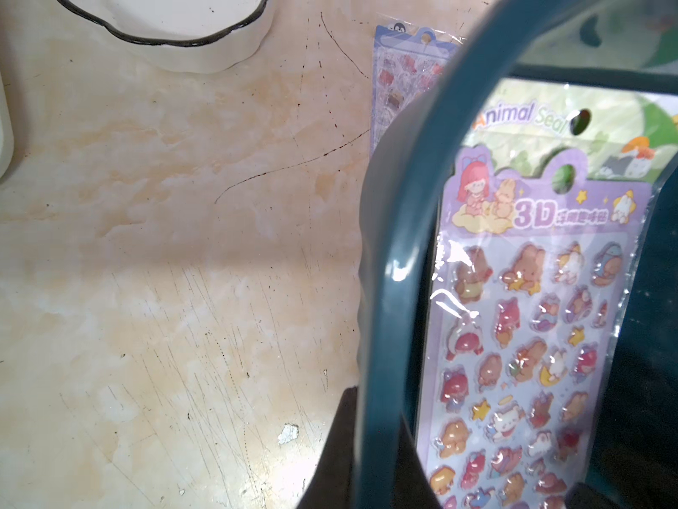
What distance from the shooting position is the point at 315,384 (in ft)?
0.665

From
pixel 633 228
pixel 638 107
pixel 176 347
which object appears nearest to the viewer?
pixel 638 107

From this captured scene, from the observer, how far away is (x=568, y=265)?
0.104 meters

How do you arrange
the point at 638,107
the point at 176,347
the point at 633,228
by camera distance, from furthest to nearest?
the point at 176,347 > the point at 633,228 > the point at 638,107

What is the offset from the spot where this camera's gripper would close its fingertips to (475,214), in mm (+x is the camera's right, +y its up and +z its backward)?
(36, 60, 6)

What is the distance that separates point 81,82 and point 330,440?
0.259m

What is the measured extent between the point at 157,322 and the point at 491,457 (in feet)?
0.662

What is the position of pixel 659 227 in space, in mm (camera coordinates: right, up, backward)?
(146, 11, -115)

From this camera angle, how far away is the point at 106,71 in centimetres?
20.4

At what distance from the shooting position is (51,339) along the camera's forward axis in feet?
0.614

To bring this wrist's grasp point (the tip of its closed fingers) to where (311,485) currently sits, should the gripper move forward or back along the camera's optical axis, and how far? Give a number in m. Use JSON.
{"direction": "back", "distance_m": 0.032}

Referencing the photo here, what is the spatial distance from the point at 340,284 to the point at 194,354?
10.4 centimetres

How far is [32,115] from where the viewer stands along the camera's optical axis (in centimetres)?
19.6

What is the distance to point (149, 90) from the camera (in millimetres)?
207

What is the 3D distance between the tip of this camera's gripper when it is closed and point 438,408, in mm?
35

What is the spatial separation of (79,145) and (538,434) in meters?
0.306

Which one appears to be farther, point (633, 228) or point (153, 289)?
point (153, 289)

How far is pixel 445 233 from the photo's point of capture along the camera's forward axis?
0.091 m

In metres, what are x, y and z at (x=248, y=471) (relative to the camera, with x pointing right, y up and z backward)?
(-0.057, -0.131, -0.193)

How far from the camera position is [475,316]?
10.2 cm

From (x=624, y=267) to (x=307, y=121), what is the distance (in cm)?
20.8

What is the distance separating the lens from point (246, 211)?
0.682 feet

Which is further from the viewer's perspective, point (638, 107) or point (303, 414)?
point (303, 414)

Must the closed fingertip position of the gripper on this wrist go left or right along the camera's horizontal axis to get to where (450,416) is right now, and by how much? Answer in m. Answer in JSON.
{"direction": "right", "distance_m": 0.036}

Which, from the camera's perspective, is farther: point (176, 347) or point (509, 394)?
point (176, 347)

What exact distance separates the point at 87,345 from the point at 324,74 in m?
0.236

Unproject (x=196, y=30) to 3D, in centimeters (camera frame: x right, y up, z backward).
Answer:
(-10.0, 15.0, -20.9)
